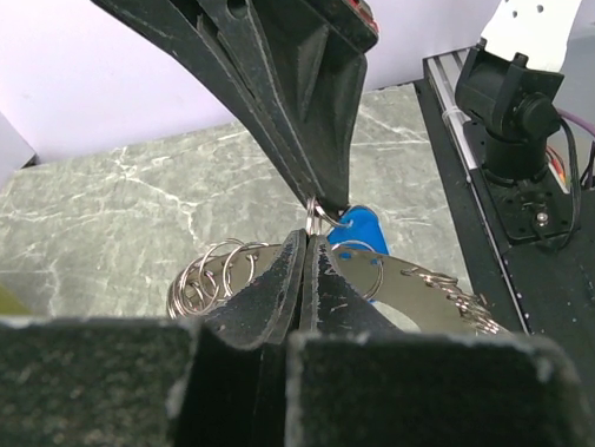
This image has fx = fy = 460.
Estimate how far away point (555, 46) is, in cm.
39.2
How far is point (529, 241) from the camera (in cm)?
44.6
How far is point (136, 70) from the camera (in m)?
0.732
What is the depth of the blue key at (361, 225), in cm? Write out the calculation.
True span ≈ 1.5 cm
Edges: (358, 248), (364, 207)
Span in pixels = sqrt((364 - 358)^2 + (248 - 207)^2) = 41 px
Depth = focal length * true span / span in pixels = 460 * 1.5 / 41 = 16.8 cm
